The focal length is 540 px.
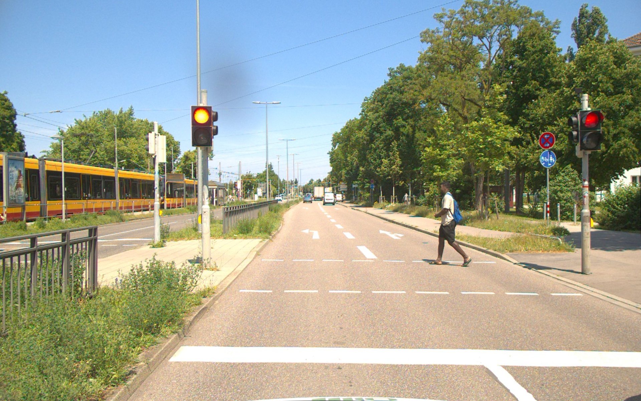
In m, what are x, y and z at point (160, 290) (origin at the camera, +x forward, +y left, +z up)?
(6.29, 1.93, -1.04)

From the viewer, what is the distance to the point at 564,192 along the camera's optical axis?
29.2 m

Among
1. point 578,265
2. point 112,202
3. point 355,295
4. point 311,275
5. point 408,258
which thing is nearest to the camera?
point 355,295

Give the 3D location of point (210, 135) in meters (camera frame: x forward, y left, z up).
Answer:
(10.21, 2.18, 1.11)

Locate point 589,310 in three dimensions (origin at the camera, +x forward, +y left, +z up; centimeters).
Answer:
(733, -359, -147)

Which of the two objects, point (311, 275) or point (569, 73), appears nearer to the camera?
point (311, 275)

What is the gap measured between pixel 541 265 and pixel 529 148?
25.9 metres

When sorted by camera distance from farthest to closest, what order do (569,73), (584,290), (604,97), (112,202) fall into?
(112,202) > (569,73) > (604,97) > (584,290)

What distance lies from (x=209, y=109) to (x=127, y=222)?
78.2 ft

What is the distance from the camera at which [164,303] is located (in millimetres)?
5523

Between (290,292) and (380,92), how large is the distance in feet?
191

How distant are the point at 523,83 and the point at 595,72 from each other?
8.65 m

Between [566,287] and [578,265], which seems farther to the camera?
[578,265]

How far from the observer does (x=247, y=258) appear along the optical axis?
12432mm

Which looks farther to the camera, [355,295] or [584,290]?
[584,290]

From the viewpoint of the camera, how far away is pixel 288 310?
23.7 ft

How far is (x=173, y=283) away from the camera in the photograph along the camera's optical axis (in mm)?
6724

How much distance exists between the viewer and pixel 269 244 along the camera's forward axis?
16.3m

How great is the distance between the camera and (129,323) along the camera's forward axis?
16.6ft

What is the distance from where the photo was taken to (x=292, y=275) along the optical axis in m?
10.1

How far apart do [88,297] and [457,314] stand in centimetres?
444

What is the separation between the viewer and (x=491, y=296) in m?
8.38

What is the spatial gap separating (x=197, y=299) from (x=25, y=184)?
61.8 ft
